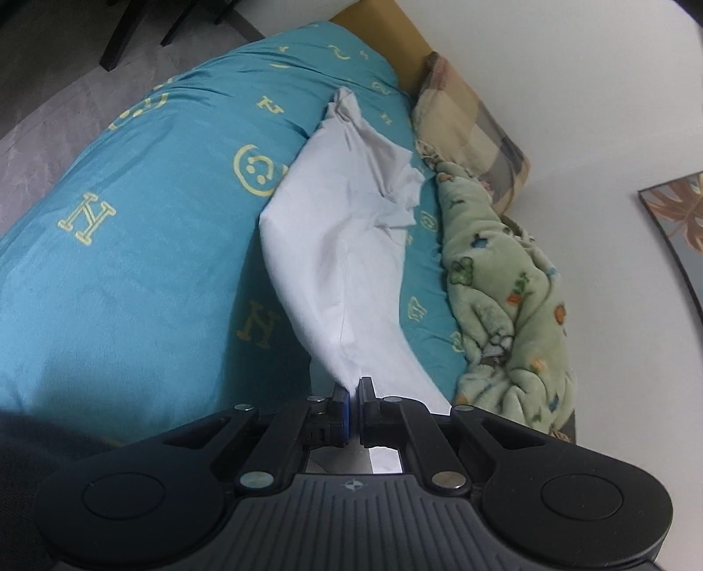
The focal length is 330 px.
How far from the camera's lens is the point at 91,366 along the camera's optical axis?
0.18m

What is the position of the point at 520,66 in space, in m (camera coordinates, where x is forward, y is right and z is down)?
(0.904, 0.651, -0.935)

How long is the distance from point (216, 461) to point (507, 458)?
0.220 feet

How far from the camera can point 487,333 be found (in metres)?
0.76

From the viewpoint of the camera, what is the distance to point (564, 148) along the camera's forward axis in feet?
3.73

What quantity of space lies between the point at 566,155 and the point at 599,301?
0.74 metres

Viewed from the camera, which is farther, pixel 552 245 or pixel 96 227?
pixel 552 245

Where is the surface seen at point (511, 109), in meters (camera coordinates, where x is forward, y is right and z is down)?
(1.068, 0.652, -0.815)

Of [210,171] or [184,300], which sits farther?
[210,171]

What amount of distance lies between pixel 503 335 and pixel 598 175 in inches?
42.07

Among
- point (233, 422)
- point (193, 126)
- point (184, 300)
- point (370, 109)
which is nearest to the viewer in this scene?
point (233, 422)

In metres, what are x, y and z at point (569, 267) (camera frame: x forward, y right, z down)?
(1.033, 0.805, -0.139)

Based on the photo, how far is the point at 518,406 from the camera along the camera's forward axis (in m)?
0.60

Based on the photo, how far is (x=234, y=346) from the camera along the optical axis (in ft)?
0.96

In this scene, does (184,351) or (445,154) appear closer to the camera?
(184,351)

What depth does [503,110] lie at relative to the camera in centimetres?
108.5

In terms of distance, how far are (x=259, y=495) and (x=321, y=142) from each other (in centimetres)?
48.5

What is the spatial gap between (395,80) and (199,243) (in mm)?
991

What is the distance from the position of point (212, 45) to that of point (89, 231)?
1.14 metres

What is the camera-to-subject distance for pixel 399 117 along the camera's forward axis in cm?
85.1

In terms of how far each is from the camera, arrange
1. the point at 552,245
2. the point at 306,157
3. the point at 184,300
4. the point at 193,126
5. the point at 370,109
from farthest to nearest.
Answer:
the point at 552,245 → the point at 370,109 → the point at 306,157 → the point at 193,126 → the point at 184,300

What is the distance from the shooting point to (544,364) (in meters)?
0.67

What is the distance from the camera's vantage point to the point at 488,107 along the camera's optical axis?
109.2 cm
